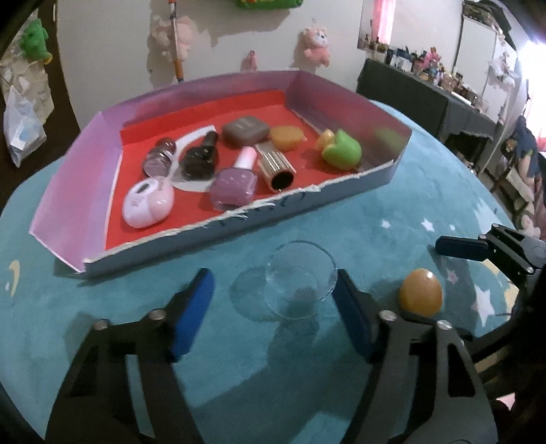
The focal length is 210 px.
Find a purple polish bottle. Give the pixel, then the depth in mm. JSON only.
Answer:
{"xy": [235, 180], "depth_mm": 163}

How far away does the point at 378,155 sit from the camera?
0.205 metres

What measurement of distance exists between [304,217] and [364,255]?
0.058 metres

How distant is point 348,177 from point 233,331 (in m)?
0.130

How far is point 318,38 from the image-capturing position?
799mm

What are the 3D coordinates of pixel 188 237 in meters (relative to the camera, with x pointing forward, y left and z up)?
(0.123, 0.051, -0.013)

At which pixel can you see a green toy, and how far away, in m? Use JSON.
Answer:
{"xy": [341, 148], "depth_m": 0.188}

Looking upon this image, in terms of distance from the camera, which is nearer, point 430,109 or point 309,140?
point 309,140

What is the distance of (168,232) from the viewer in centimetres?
10.8

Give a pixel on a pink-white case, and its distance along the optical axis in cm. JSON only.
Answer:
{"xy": [148, 203], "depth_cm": 13.8}

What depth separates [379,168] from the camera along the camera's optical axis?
0.510 feet

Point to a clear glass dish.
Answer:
(295, 278)

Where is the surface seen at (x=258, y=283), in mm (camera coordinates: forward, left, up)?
(134, 8, -43)

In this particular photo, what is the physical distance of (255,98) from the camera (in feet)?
0.924

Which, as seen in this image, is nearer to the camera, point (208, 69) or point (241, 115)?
point (241, 115)

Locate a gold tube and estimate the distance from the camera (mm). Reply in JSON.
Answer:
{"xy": [275, 167], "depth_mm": 173}

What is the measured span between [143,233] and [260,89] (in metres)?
0.262

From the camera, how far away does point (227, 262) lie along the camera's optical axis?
14.3 centimetres

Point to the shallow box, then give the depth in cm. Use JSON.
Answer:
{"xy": [239, 218], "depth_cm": 12.7}

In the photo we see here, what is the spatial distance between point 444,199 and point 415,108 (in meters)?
1.015

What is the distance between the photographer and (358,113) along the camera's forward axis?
210 millimetres

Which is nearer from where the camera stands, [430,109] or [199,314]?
[199,314]

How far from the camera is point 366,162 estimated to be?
0.225 metres
